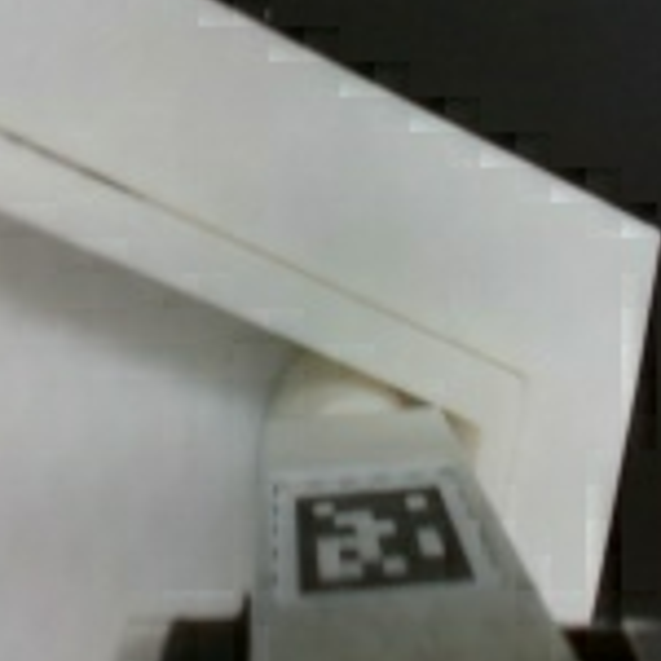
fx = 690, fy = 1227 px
Operator: Let me know the depth of the point at <244, 191>. Reply in plain English.
Robot: Maybe 11.5 centimetres.
Operator: Please determine how far apart the point at <41, 209> and the point at <301, 412> are. Reply in plain English.
Robot: Roughly 4.8 centimetres.
Operator: Estimate the camera's range to the point at <367, 209>. Reply in plain English.
Robot: It's about 11.8 centimetres away.
